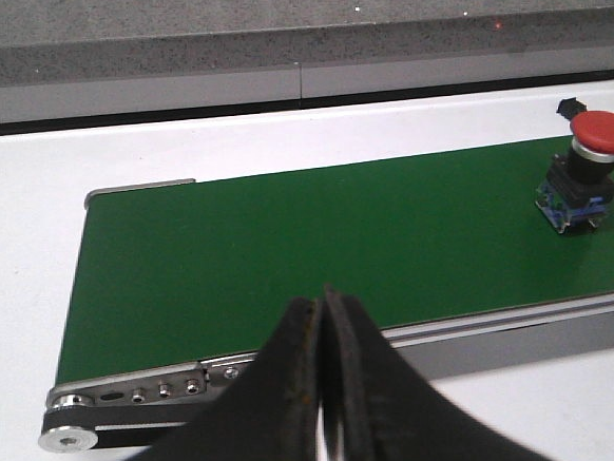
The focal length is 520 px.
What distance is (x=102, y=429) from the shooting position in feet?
0.89

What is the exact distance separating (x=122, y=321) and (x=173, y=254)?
0.05 m

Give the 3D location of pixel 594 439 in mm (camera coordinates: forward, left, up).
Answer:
(322, -177, -128)

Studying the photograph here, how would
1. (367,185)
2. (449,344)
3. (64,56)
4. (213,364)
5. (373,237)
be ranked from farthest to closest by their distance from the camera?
1. (64,56)
2. (367,185)
3. (373,237)
4. (449,344)
5. (213,364)

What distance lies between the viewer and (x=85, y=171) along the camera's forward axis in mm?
506

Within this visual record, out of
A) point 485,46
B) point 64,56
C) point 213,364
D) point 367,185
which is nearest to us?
point 213,364

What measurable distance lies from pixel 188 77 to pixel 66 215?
0.18 meters

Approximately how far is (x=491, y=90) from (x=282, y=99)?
244mm

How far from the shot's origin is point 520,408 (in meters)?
0.34

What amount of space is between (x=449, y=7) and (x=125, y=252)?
1.324 ft

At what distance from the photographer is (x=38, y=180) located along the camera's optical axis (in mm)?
498

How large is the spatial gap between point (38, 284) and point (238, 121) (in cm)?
25.6

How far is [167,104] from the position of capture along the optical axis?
559 millimetres

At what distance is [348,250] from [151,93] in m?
0.32

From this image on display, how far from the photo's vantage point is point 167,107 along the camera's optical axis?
562 millimetres

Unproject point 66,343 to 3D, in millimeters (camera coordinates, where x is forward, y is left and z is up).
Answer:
(298, 134, -63)

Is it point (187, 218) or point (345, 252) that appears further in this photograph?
point (187, 218)

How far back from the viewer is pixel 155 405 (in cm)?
28.2

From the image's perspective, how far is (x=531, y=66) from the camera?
1.917ft

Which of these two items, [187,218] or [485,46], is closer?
[187,218]

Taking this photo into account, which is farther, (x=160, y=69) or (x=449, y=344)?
(x=160, y=69)

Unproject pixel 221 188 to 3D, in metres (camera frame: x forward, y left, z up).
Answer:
(0.386, 0.064, 0.031)

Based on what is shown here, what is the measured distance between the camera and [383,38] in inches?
20.49
